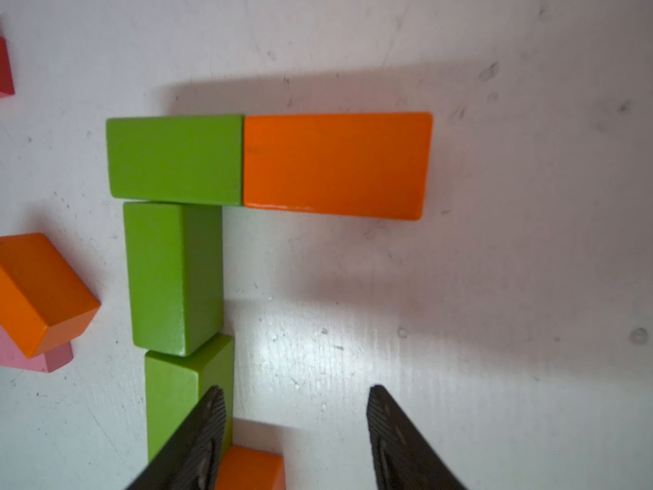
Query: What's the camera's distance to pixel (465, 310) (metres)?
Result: 0.118 m.
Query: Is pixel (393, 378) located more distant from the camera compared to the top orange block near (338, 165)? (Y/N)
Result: Y.
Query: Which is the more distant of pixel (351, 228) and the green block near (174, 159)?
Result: Pixel (351, 228).
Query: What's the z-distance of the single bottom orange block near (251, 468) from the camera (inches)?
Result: 5.4 in.
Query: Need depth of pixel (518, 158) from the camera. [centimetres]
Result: 10.6 cm.
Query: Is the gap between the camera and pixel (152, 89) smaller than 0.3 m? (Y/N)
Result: Y.
